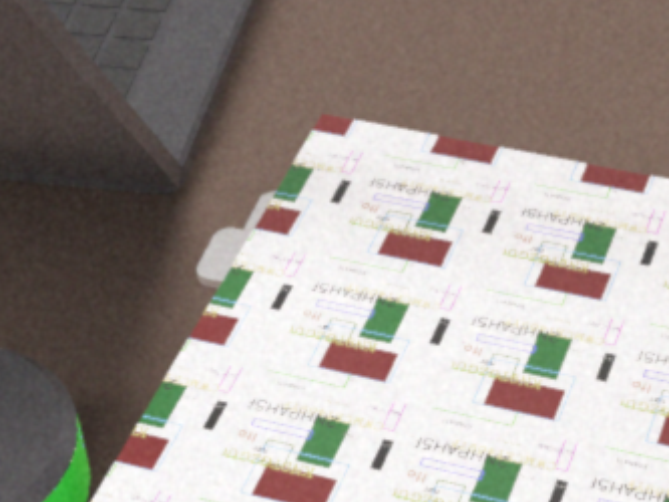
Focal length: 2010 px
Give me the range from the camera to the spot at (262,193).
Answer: 739mm
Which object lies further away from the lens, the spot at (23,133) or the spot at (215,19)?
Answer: The spot at (215,19)
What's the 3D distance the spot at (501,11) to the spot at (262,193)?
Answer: 141mm
